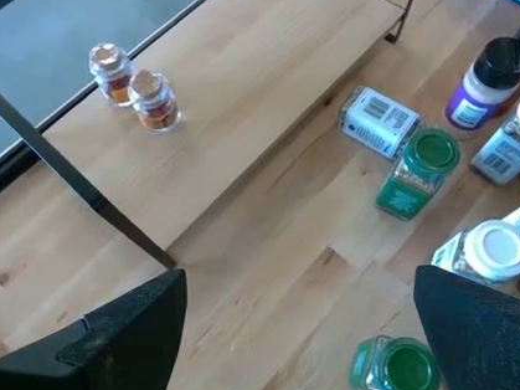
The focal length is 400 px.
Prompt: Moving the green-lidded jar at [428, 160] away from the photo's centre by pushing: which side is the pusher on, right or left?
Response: left

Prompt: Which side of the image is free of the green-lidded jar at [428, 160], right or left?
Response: left

